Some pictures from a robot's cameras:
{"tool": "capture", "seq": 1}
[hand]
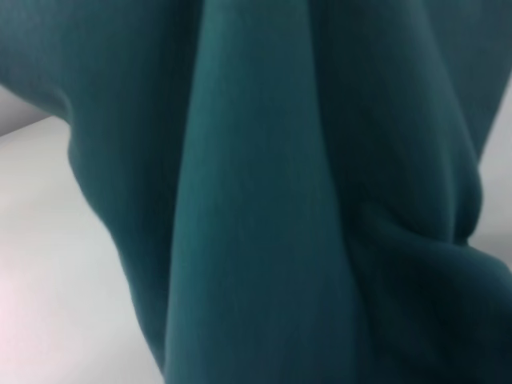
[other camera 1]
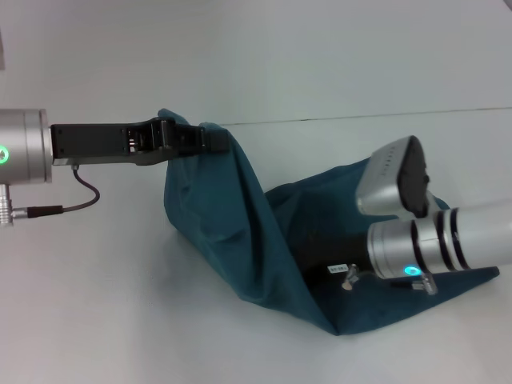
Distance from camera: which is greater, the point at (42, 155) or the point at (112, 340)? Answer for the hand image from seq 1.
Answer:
The point at (42, 155) is the farther one.
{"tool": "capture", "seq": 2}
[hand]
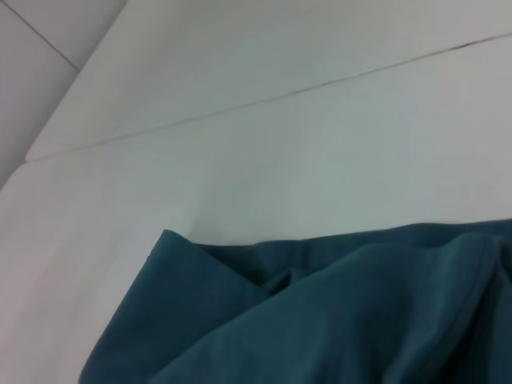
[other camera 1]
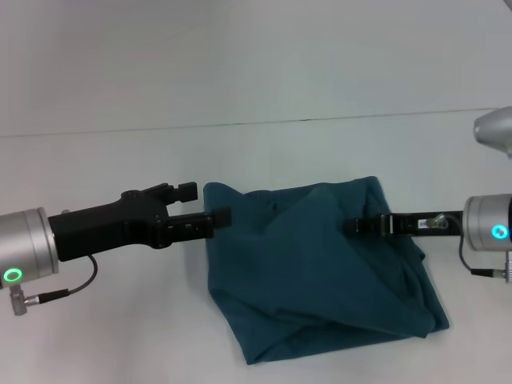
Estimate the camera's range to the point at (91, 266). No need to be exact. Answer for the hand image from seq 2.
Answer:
Looks like 18 inches.
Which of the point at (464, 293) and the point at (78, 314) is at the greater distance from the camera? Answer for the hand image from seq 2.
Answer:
The point at (78, 314), I'd say.
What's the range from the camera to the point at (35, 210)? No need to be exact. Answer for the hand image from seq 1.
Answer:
Around 19 inches.
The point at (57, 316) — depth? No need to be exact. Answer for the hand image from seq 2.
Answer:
I'd estimate 18 inches.
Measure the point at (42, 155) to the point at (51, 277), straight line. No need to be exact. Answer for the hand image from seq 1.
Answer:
Just about 10 inches.
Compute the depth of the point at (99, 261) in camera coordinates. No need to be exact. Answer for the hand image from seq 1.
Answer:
It's roughly 15 inches from the lens.
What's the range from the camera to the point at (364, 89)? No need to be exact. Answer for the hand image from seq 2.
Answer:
That's 15 inches.
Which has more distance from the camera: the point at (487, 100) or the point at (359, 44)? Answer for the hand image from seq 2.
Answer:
That's the point at (359, 44).
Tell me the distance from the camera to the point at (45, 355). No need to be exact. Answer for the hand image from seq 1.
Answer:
Approximately 12 inches.
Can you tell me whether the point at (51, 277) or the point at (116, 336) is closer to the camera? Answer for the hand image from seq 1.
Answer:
I'd say the point at (116, 336).
